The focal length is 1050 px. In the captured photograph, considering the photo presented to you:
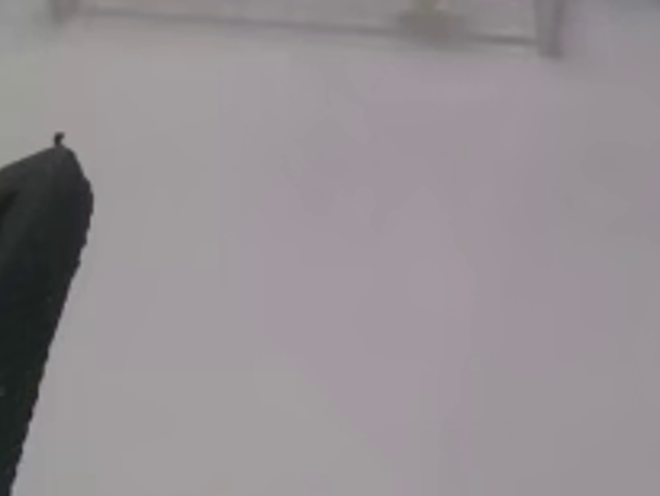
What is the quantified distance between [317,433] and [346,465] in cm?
1.5

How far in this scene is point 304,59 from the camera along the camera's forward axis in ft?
1.552

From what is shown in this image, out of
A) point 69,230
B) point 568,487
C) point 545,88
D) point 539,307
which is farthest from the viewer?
point 545,88

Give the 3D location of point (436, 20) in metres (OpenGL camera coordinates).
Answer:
(0.051, 0.107, -0.491)

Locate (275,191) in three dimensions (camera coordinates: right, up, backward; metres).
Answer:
(-0.020, 0.021, -0.398)

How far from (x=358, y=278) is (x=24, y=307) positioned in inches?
10.17

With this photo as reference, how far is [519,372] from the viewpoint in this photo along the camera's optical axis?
1.087 feet

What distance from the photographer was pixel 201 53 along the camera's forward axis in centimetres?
47.6

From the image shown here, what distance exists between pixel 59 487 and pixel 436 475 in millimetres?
106

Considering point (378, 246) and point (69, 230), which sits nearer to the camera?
point (69, 230)

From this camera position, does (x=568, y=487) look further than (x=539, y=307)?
No

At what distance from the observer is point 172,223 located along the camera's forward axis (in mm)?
384

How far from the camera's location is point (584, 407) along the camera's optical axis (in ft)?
1.054

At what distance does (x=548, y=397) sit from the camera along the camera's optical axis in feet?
1.061

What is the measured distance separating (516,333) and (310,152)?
0.121 metres

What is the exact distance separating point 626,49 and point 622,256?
152mm

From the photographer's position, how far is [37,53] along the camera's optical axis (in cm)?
47.3

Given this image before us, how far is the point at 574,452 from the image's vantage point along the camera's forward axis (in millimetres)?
308

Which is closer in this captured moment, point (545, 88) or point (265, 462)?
point (265, 462)

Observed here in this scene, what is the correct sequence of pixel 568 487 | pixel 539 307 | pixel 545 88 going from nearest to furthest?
pixel 568 487 < pixel 539 307 < pixel 545 88

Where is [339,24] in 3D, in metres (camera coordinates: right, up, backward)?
(0.005, 0.105, -0.493)

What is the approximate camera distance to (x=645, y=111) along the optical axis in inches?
17.60

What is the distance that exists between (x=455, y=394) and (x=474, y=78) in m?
0.187
